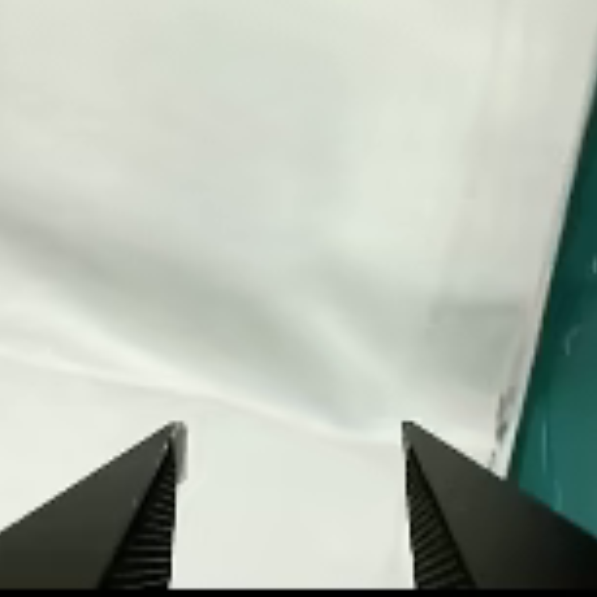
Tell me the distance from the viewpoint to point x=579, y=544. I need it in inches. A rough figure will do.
5 in
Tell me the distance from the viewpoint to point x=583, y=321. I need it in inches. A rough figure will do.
9 in
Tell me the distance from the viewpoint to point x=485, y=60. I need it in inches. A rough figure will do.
8 in
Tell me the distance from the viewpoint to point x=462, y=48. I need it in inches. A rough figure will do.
8 in
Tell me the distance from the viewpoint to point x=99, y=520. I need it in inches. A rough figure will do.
5 in
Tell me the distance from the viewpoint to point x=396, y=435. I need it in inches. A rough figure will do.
10 in
